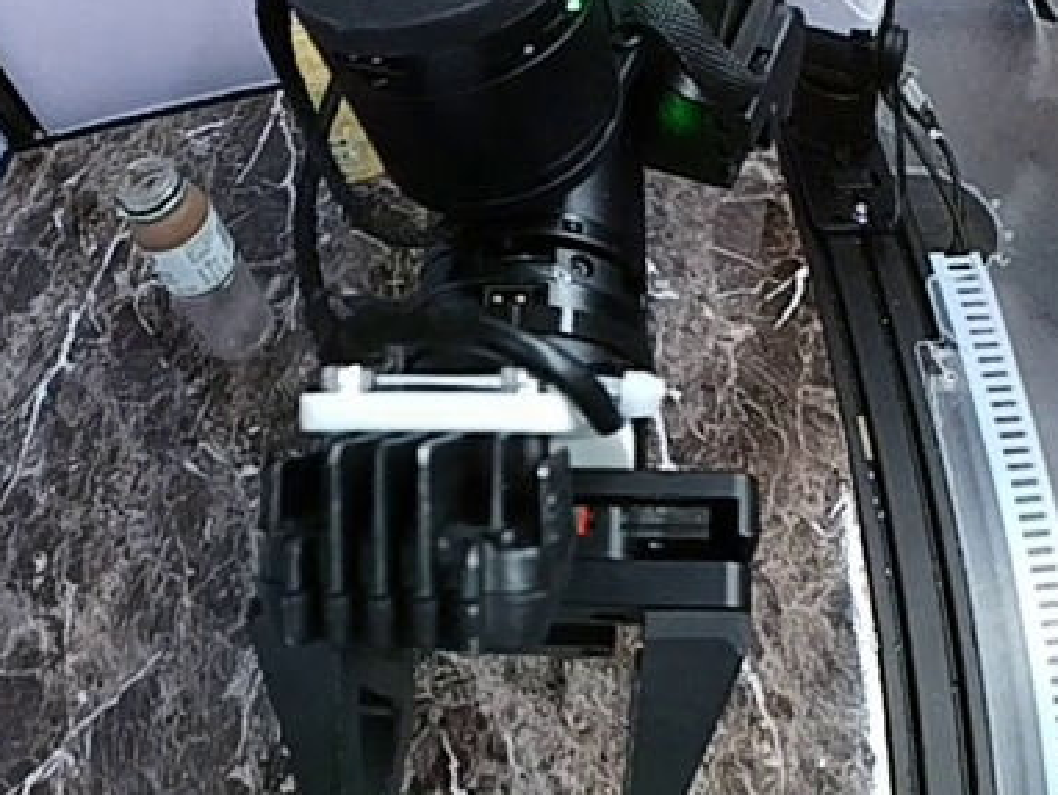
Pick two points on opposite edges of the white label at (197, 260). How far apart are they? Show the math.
True span: about 4.9 cm
Opposite edges: (165, 284), (228, 239)
Span in pixels = sqrt((228 - 165)^2 + (284 - 239)^2) = 77 px
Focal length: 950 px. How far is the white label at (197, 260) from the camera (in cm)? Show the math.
Distance = focal length * true span / span in pixels = 950 * 4.9 / 77 = 60.5 cm
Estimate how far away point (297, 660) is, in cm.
18.4
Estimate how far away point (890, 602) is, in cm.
48.1
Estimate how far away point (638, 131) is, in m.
0.231
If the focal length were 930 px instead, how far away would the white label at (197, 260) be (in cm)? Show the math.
Distance = focal length * true span / span in pixels = 930 * 4.9 / 77 = 59.2 cm
